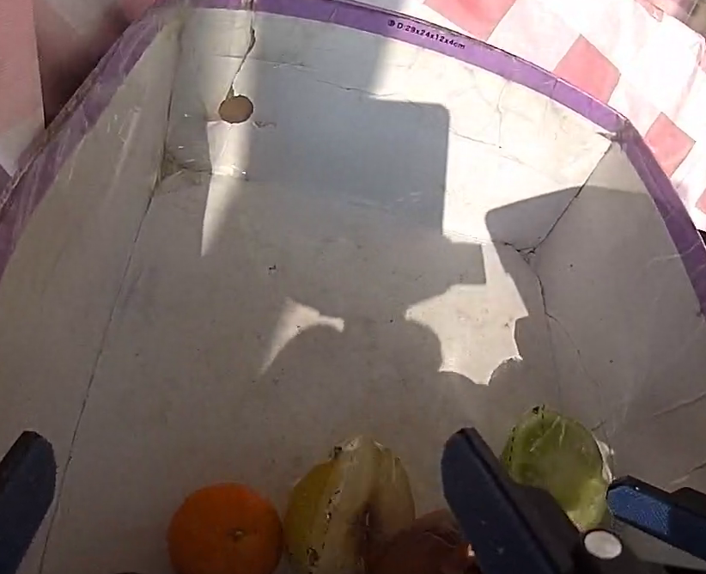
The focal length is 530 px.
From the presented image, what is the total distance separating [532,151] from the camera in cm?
28.0

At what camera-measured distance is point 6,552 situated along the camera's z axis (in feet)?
0.225

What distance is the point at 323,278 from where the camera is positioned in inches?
10.73

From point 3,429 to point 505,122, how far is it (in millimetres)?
267

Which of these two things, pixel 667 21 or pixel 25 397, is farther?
pixel 667 21

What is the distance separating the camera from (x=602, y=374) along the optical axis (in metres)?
0.253

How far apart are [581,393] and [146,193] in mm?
250

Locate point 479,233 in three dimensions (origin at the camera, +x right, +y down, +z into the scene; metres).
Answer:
(0.080, -0.033, 0.325)

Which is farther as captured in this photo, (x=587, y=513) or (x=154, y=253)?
(x=154, y=253)

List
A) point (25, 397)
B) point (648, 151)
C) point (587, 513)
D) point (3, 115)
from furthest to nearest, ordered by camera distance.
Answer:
point (648, 151) > point (587, 513) > point (25, 397) > point (3, 115)

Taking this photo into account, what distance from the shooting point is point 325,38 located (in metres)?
0.233

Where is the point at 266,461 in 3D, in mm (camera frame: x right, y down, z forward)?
(-34, 72, 208)

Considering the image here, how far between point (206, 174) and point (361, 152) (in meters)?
0.087

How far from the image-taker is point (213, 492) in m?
0.173

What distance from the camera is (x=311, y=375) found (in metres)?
0.239

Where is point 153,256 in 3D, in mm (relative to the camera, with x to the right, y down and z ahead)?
(-97, -15, 247)

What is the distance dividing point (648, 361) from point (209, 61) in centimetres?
25.2

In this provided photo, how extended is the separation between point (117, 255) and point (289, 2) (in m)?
0.140

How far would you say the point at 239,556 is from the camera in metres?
0.158

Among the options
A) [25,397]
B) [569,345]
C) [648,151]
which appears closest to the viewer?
[25,397]

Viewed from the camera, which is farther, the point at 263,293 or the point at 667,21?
the point at 667,21

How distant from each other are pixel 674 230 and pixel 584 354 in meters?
0.085

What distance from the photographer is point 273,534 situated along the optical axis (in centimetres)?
16.8
